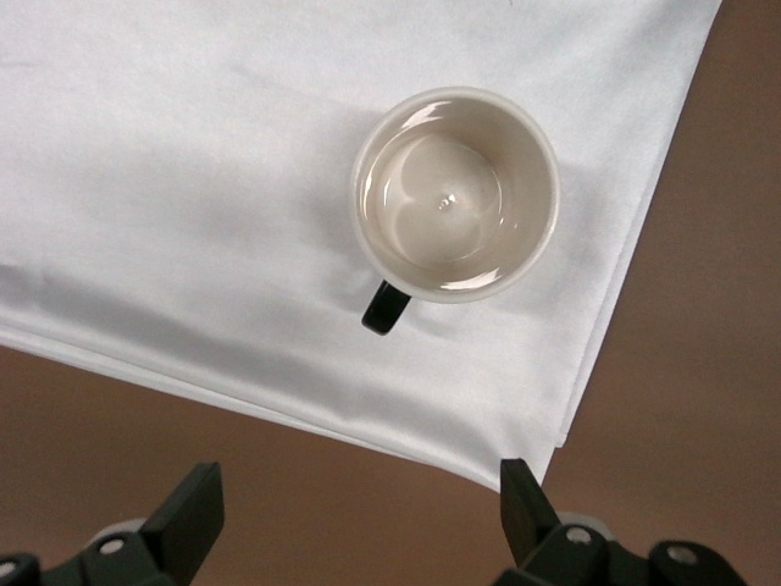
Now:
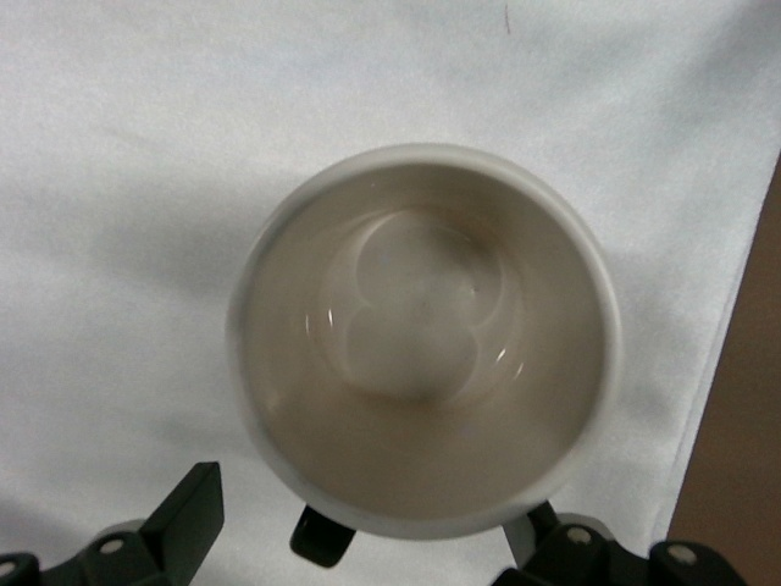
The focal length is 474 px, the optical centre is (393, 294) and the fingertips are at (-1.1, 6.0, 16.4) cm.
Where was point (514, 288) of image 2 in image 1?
[506, 189]
